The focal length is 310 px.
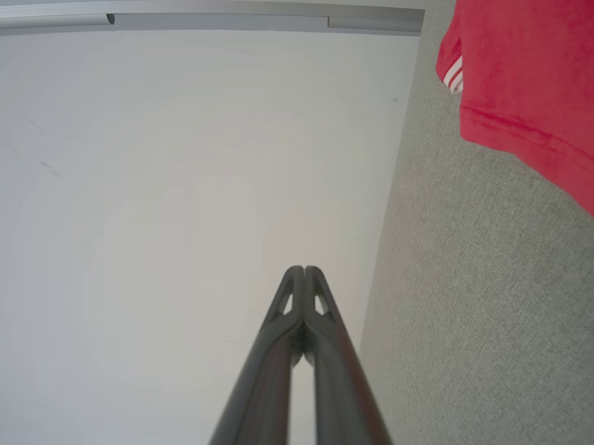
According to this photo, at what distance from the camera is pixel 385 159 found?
603 mm

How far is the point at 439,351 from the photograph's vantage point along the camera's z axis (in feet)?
0.827

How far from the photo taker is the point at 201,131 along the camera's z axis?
0.559 meters

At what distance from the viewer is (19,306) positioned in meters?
0.690

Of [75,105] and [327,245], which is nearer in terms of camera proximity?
[75,105]

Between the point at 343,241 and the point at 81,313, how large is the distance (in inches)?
24.82

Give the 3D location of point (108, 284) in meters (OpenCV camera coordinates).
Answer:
(-0.420, 0.139, 0.678)

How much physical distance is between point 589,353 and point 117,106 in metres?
0.650

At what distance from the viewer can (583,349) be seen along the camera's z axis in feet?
0.431

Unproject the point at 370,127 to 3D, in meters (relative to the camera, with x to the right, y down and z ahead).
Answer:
(0.140, -0.180, 0.576)

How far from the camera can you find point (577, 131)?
11.8cm

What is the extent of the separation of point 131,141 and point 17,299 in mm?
486

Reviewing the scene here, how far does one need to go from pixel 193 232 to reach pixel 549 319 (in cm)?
60.1

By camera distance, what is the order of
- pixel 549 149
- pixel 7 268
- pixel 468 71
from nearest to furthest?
pixel 549 149 → pixel 468 71 → pixel 7 268

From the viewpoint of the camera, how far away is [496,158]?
18.8 centimetres

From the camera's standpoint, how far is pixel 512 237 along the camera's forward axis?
174 millimetres

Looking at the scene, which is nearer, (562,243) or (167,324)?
(562,243)
